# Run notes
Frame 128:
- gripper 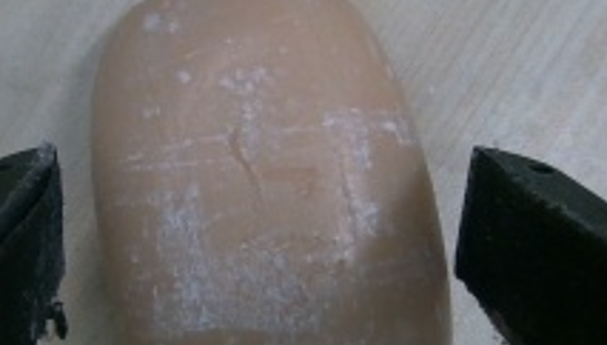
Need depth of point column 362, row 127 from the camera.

About 0.104 metres

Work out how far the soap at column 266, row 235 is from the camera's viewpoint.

About 0.097 metres

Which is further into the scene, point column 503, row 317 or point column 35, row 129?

Point column 35, row 129

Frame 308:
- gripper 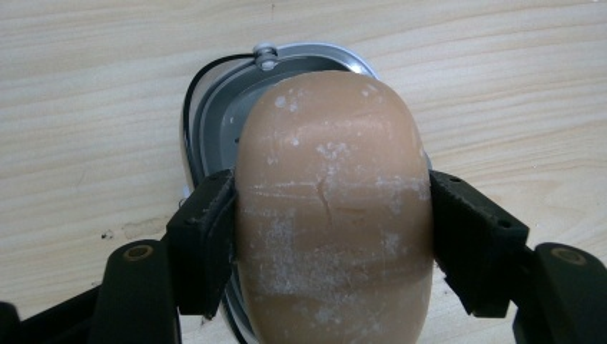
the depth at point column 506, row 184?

About 0.180 metres

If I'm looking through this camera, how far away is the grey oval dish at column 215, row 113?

About 0.137 metres

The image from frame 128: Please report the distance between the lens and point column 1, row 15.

About 0.119 metres

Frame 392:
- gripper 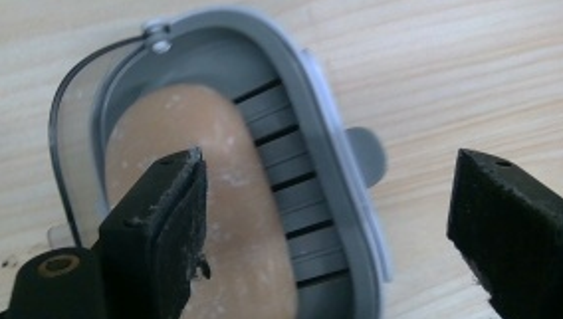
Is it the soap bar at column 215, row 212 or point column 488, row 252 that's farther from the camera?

The soap bar at column 215, row 212

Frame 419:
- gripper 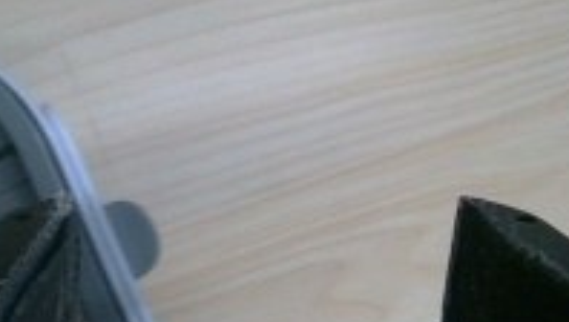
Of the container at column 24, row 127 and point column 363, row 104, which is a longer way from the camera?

Point column 363, row 104

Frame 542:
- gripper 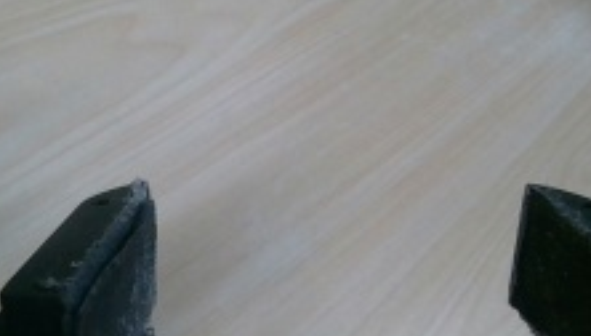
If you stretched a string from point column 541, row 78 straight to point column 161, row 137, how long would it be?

About 0.233 metres

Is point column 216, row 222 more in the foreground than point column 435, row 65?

Yes

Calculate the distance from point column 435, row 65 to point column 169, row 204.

About 0.166 metres

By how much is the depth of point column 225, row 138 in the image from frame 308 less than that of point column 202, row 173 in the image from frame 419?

0.087 metres

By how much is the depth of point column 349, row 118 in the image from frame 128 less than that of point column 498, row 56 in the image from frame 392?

0.099 metres

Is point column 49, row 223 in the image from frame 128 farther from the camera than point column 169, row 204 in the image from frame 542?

No

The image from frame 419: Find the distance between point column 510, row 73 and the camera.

About 0.289 metres

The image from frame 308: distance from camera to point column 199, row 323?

About 0.159 metres

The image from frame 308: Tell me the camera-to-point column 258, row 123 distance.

About 0.085 metres

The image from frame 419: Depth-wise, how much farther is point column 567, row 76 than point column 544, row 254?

About 0.220 metres

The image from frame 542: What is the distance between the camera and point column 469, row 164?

About 0.281 metres

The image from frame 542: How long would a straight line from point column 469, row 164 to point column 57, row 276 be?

About 0.241 metres

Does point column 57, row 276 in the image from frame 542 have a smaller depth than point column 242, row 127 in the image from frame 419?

Yes

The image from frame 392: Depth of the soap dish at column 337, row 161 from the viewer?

About 0.124 metres

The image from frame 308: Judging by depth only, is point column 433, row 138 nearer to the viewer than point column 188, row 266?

No

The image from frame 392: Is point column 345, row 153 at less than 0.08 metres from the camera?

No

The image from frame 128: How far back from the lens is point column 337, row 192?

About 0.100 metres

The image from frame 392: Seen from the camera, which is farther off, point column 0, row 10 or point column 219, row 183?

Point column 0, row 10

